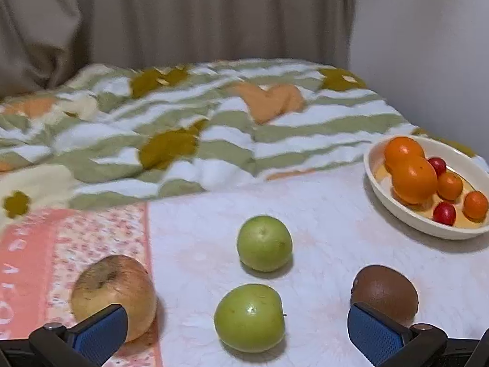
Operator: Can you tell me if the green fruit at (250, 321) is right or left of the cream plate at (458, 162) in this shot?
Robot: Left
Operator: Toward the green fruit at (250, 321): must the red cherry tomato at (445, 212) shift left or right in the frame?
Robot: Left
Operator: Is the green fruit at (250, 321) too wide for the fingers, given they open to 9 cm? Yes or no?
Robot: No
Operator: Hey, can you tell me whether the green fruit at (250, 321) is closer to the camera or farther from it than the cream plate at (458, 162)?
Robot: Closer
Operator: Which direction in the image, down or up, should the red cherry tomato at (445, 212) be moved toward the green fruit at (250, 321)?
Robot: Down
